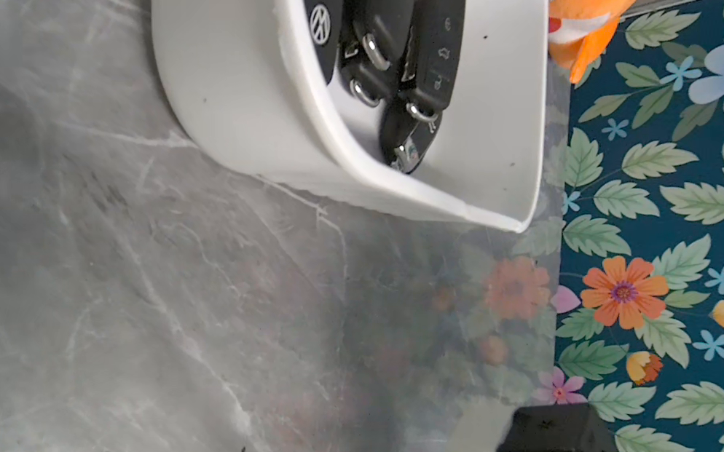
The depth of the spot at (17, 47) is 11.3 centimetres.
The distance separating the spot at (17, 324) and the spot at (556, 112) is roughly 68.1 centimetres.
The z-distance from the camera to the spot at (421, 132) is 28.7 centimetres.
